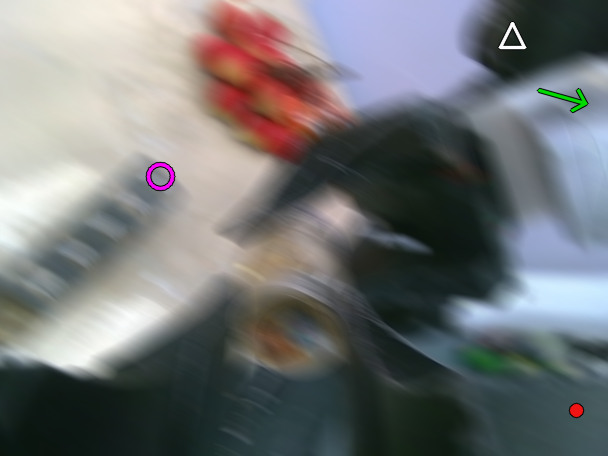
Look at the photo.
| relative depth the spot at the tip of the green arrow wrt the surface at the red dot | 7.9 centimeters. |
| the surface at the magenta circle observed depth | 31.9 centimeters. |
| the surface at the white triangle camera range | 17.7 centimeters. |
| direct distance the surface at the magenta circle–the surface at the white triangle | 27.2 centimeters. |
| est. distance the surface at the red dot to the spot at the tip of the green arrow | 11.3 centimeters. |
